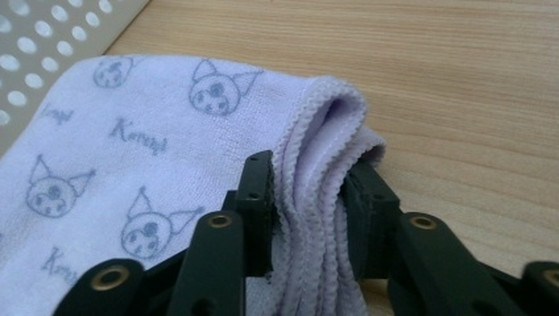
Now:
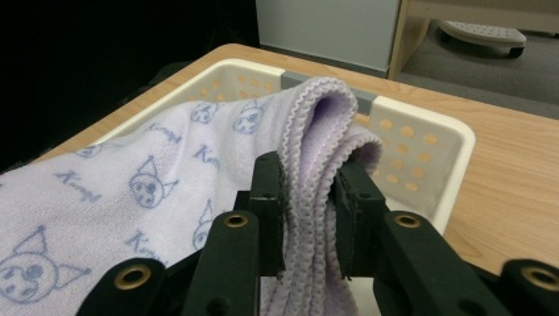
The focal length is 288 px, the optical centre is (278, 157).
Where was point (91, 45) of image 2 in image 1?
out of view
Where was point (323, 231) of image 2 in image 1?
moved
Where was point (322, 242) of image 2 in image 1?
moved
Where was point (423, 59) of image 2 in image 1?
out of view
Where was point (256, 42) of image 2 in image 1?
out of view
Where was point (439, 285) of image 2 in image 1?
on the gripper
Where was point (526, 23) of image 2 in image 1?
out of view
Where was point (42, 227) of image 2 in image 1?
out of view
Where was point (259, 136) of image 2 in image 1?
moved
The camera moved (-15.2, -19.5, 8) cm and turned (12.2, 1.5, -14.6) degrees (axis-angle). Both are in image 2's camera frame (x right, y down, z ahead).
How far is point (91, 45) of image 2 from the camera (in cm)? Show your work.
Same point in image 1: out of view, so can't triangulate
Estimated depth: about 87.3 cm
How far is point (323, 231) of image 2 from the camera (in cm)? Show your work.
Same point in image 1: it moved, so can't triangulate
Estimated depth: about 8.9 cm
